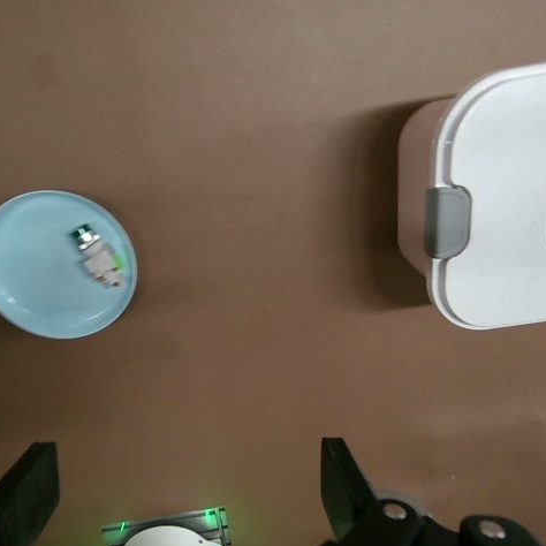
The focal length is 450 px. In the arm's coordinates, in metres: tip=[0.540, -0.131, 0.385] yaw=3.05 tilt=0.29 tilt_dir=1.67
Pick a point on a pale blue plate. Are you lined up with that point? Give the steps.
Pale blue plate: at (36, 281)
Where the gripper would land: (191, 214)
Error right in the image: about -0.191 m
Error up in the image: about -0.075 m
Image right, in the arm's axes = (cos(yaw), sin(yaw)) = (cos(3.05), sin(3.05)) = (-0.996, 0.091)
Image up, in the arm's axes = (-sin(yaw), cos(yaw)) = (-0.091, -0.996)
Move = error right * image right + error up * image up = -0.191 * (-0.996, 0.091) + (-0.075) * (-0.091, -0.996) = (0.197, 0.057) m
Goal = tip + move = (0.540, -0.131) + (0.197, 0.057) = (0.737, -0.074) m
Distance to move = sqrt(0.197^2 + 0.057^2) = 0.205 m
Lined up (within 0.02 m)? 0.205 >= 0.02, so no
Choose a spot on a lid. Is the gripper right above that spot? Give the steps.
Lid: at (509, 149)
Where the gripper would land: (191, 214)
Error right in the image: about 0.276 m
Error up in the image: about 0.080 m
Image right, in the arm's axes = (cos(yaw), sin(yaw)) = (cos(3.05), sin(3.05)) = (-0.996, 0.091)
Image up, in the arm's axes = (-sin(yaw), cos(yaw)) = (-0.091, -0.996)
Move = error right * image right + error up * image up = 0.276 * (-0.996, 0.091) + 0.080 * (-0.091, -0.996) = (-0.282, -0.055) m
Goal = tip + move = (0.540, -0.131) + (-0.282, -0.055) = (0.258, -0.186) m
Distance to move = sqrt((-0.282)^2 + (-0.055)^2) = 0.287 m
Lined up (within 0.02 m)? 0.287 >= 0.02, so no
